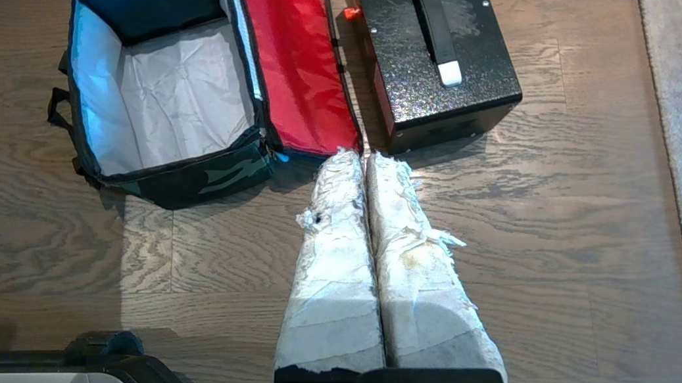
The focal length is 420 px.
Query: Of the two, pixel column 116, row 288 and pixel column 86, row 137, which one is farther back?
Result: Pixel column 116, row 288.
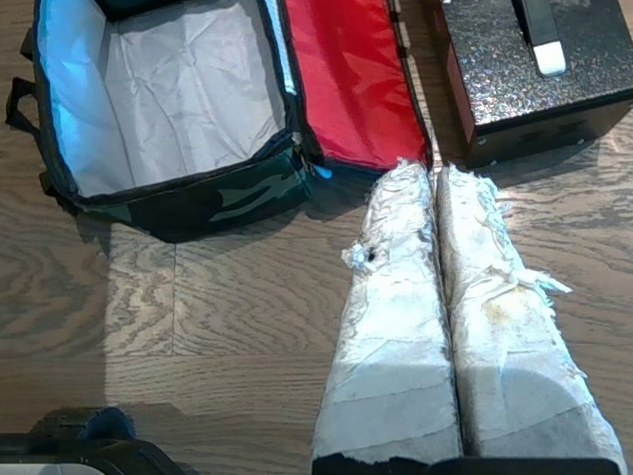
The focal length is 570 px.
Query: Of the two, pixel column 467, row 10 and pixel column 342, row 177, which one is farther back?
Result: Pixel column 342, row 177.
